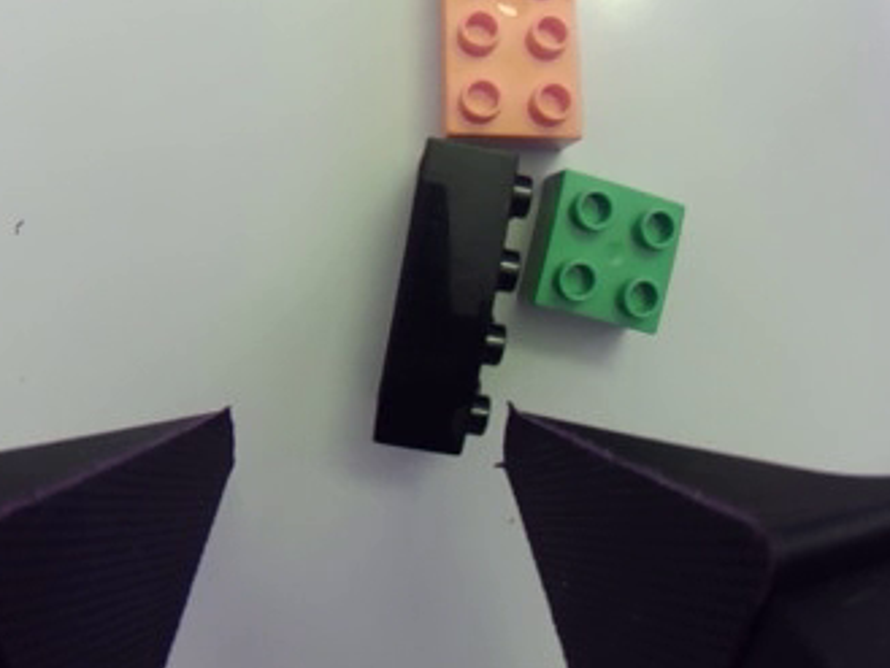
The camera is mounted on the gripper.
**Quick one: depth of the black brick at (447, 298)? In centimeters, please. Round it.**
The camera is 12 centimeters from the black brick at (447, 298).

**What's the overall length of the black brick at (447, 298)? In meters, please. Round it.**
Probably 0.06 meters.

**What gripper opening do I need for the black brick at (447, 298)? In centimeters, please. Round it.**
Somewhere near 2 centimeters.

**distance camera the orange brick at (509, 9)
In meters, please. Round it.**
Looks like 0.13 meters.

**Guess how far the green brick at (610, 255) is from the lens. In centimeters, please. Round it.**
13 centimeters, roughly.

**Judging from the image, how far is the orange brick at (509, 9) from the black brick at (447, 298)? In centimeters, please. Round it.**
7 centimeters

